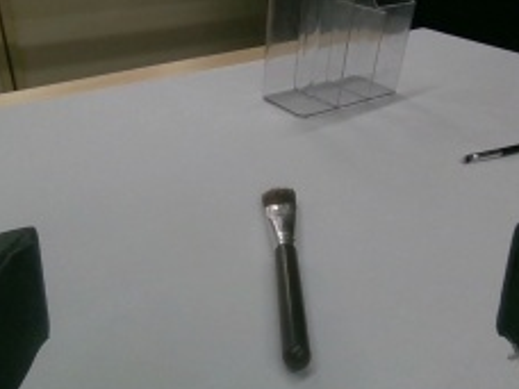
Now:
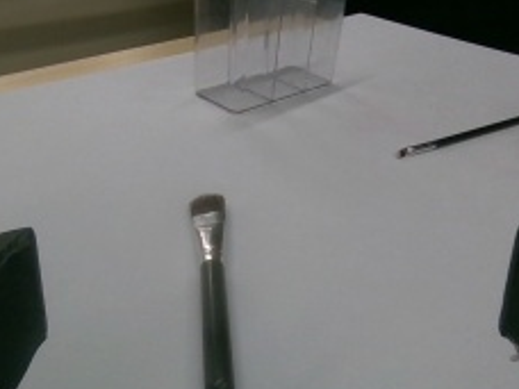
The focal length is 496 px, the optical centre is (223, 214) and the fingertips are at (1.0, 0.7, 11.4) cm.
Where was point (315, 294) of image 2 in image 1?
[384, 281]
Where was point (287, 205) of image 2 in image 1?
[355, 202]
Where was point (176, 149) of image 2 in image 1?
[246, 147]
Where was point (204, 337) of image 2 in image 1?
[279, 311]
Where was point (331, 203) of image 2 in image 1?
[397, 202]
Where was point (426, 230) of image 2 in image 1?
[493, 231]
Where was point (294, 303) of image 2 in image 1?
[365, 288]
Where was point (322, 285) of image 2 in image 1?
[391, 274]
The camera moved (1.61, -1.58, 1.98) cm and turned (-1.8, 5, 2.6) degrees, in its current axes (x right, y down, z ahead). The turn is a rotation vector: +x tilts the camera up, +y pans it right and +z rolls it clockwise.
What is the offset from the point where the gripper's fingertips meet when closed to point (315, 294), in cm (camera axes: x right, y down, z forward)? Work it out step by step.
Same point in image 1: (384, 281)
Lens distortion: small
Without the rotation = (384, 281) rotated by (1.8, -5, -2.6) degrees = (339, 258)
Shift in y = 258 - 294 = -36 px
Pixels from centre = 258 - 214 = 44 px
Depth = (focal length · move down - pixels from centre · move ahead) / shift = (496 · (-1.58) - 44 · 1.98) / (-36) = (-783.68 - 87.12) / (-36) = -870.8 / (-36) = 24.2 cm
Right of the camera = (x - centre x) · depth / focal length = (315 - 223) · 24.2 / 496 = 4.5 cm
Down from the camera = (y - centre y) · depth / focal length = (294 - 214) · 24.2 / 496 = 3.9 cm
Offset = (right, down, depth) - fingertips = (4.5, 3.9, 24.2) - (1.0, 0.7, 11.4) = (3.5, 3.2, 12.8) cm
Would the fingertips close on that exact spot? no
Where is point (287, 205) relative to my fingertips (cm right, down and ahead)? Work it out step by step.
Same point in image 1: (355, 202)
Lens distortion: small
Without the rotation = (355, 202) rotated by (1.8, -5, -2.6) degrees = (309, 182)
Shift in y = 182 - 205 = -23 px
Pixels from centre = 182 - 214 = -32 px
Depth = (focal length · move down - pixels from centre · move ahead) / shift = (496 · (-1.58) - (-32) · 1.98) / (-23) = (-783.68 - (-63.36)) / (-23) = -720.32 / (-23) = 31.3 cm
Right of the camera = (x - centre x) · depth / focal length = (287 - 223) · 31.3 / 496 = 4.0 cm
Down from the camera = (y - centre y) · depth / focal length = (205 - 214) · 31.3 / 496 = -0.6 cm
Offset = (right, down, depth) - fingertips = (4.0, -0.6, 31.3) - (1.0, 0.7, 11.4) = (3.0, -1.3, 19.9) cm
Would the fingertips close on that exact spot? no
